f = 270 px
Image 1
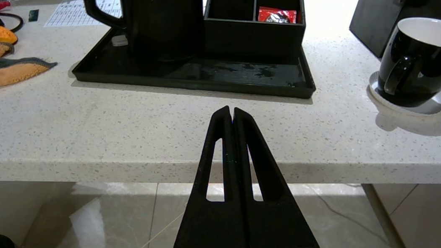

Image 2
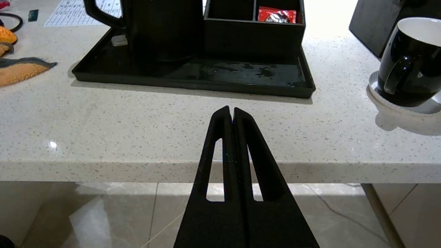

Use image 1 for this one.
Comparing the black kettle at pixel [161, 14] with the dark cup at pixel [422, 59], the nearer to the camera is the dark cup.
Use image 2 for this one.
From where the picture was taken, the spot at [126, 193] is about 123.7 centimeters away.
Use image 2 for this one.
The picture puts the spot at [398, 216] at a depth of 109.3 centimeters.
